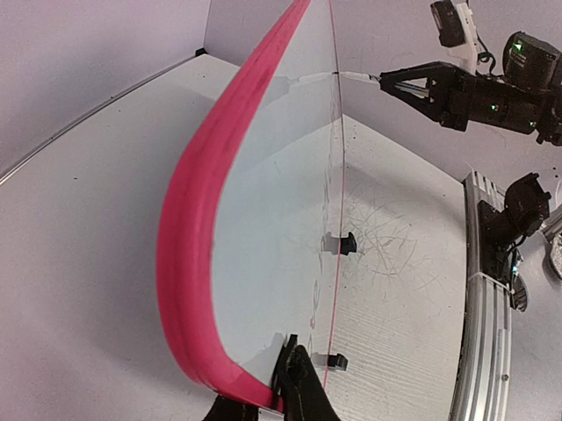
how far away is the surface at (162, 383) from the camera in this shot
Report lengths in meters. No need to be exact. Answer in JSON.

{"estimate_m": 0.24}

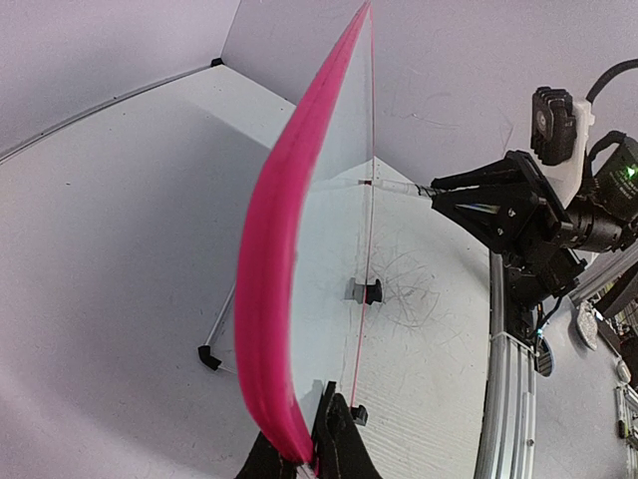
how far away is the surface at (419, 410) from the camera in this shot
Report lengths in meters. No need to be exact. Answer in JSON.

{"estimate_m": 0.35}

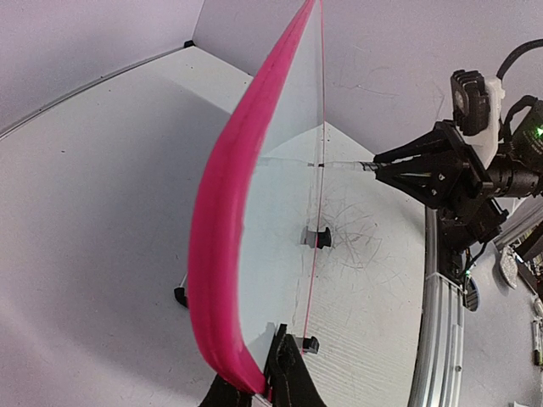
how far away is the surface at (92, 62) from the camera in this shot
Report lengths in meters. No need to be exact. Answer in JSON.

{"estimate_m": 0.43}

